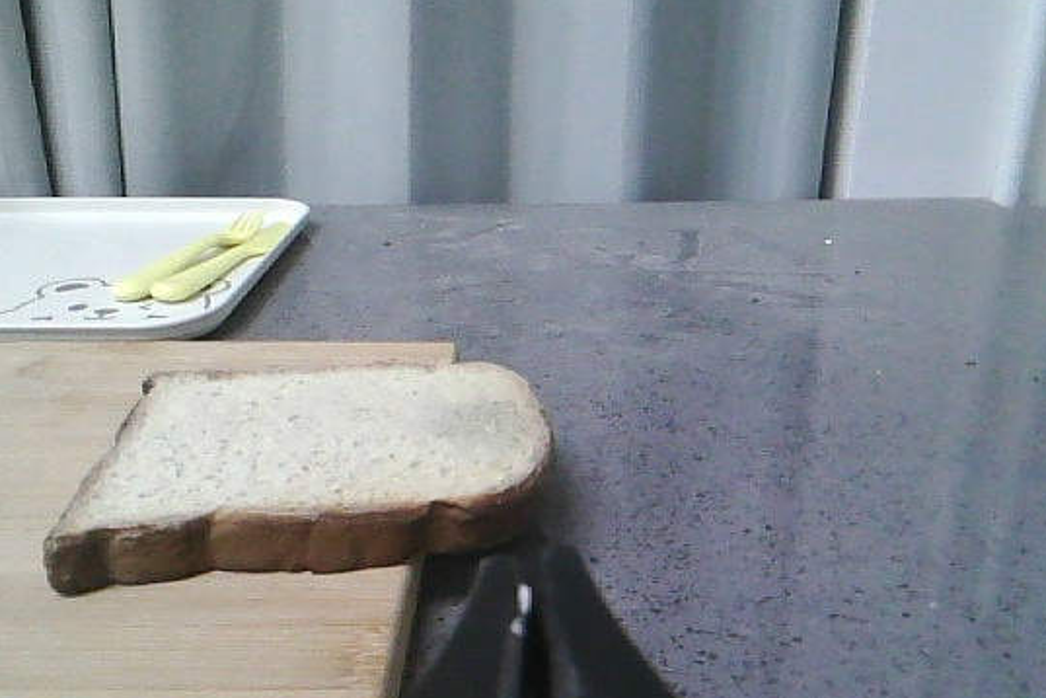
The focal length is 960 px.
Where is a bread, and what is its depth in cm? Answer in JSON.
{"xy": [336, 470], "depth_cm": 28.2}
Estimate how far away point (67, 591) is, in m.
0.252
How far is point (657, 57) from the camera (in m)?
0.728
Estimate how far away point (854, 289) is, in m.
0.544
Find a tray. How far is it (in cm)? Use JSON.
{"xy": [24, 268], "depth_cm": 57.6}
